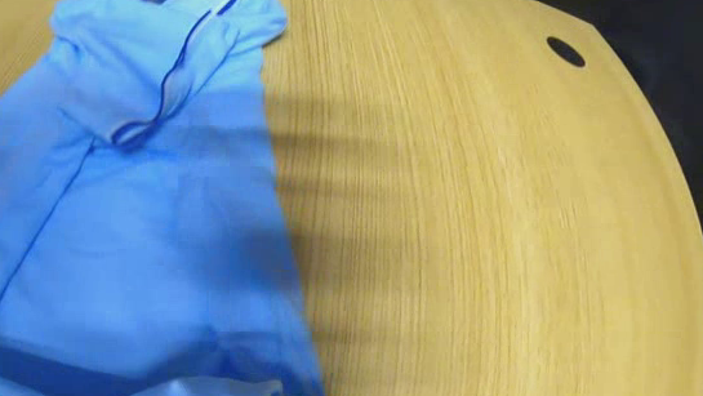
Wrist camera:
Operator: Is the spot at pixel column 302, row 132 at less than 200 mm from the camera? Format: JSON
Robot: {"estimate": false}
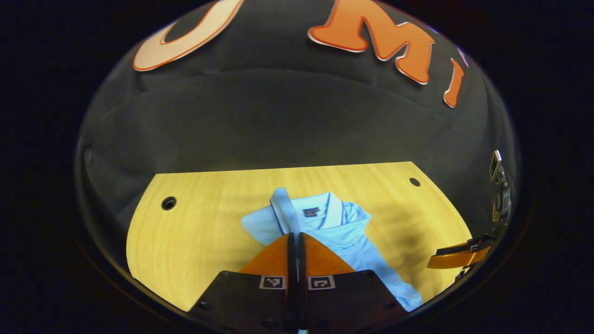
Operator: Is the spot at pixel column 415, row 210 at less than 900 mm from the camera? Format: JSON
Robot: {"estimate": true}
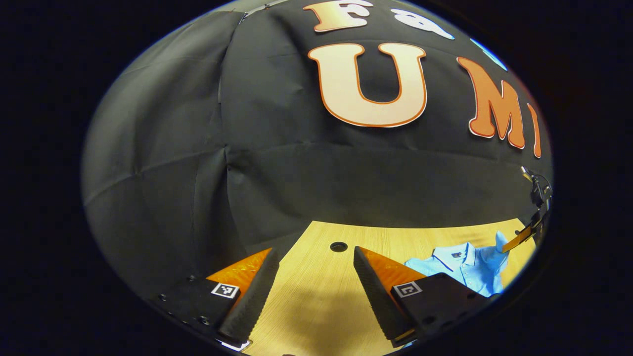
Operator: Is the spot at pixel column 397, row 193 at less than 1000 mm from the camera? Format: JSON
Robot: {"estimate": true}
